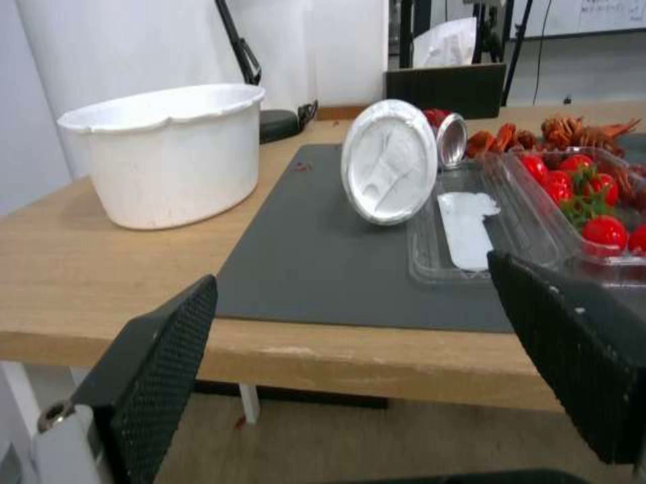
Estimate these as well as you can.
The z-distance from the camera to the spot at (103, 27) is 81.0cm.
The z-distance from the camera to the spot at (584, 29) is 213.3cm.
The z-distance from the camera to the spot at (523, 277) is 9.6cm.
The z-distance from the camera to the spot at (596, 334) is 7.2cm.
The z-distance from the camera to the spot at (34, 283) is 30.4cm.
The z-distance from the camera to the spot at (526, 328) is 9.6cm.
